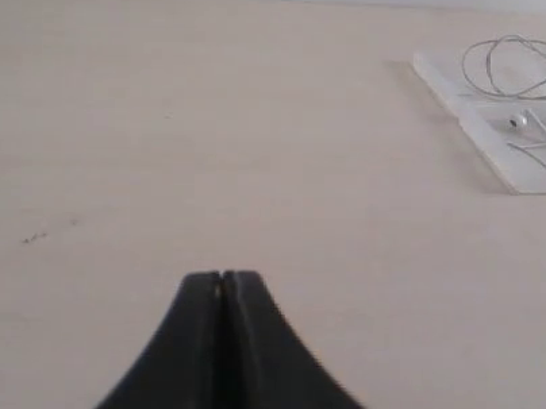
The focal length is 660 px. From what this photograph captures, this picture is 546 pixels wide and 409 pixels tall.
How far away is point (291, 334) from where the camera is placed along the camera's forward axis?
0.314ft

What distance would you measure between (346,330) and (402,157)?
0.578ft

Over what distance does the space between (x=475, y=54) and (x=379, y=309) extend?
364 millimetres

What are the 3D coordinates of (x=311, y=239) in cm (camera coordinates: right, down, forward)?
(2.3, 2.1, 40.4)

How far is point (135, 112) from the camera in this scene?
0.47 m

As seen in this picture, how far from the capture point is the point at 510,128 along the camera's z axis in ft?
1.79

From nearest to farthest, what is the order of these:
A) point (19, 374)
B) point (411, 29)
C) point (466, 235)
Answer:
point (19, 374) → point (466, 235) → point (411, 29)

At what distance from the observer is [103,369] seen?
0.31 meters

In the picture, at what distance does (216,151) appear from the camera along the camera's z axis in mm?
454

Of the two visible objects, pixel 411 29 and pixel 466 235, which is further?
pixel 411 29

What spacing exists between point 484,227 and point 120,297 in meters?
0.24

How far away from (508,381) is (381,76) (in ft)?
0.99

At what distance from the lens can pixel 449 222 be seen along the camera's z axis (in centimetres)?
44.1

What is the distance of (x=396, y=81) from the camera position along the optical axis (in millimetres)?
579

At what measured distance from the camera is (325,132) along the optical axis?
0.50 metres

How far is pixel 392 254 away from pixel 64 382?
20.2cm

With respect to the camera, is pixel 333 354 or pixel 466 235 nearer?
pixel 333 354

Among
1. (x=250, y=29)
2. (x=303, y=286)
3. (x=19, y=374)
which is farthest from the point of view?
(x=250, y=29)

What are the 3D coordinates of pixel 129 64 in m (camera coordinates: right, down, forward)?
(-0.116, -0.113, 0.523)

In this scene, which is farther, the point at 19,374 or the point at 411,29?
the point at 411,29

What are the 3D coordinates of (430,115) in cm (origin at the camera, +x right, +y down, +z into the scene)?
(12.6, -7.2, 54.4)

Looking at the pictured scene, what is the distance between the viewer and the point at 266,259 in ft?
1.25

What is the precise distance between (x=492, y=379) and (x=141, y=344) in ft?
0.57
